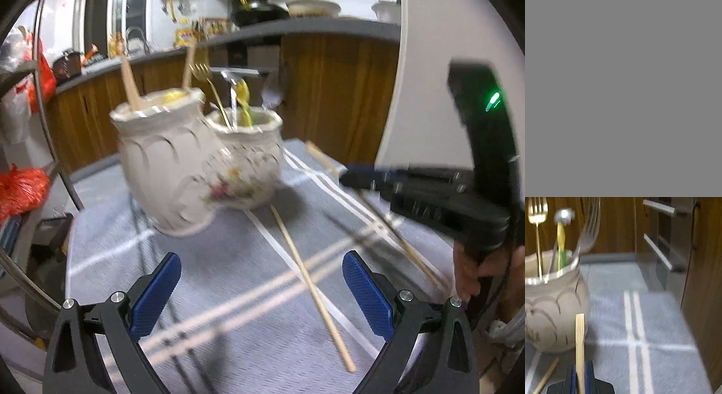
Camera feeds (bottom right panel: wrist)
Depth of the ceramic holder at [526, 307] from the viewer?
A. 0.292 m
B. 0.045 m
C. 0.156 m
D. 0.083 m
C
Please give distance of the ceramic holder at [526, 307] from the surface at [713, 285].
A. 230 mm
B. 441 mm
B
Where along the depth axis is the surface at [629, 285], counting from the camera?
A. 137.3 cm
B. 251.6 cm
A
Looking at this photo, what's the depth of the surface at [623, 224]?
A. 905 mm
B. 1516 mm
B
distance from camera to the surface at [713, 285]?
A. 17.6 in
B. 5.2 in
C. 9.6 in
A
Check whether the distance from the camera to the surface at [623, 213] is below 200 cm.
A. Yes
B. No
A
